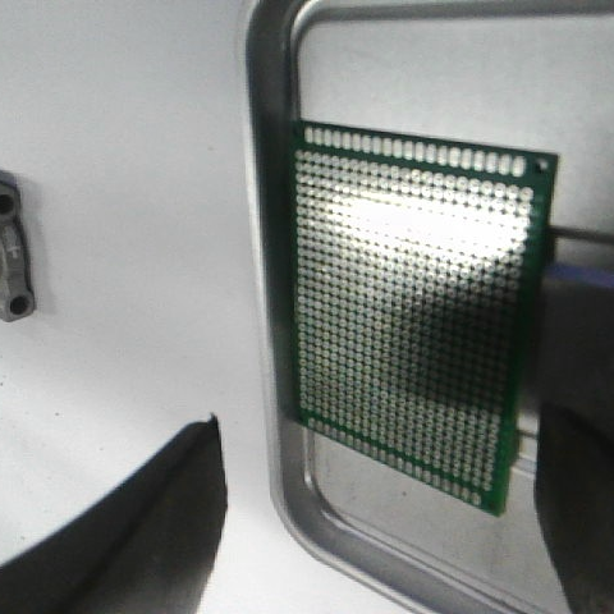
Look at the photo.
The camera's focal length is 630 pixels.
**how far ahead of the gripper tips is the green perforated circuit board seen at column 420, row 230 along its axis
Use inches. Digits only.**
1.1

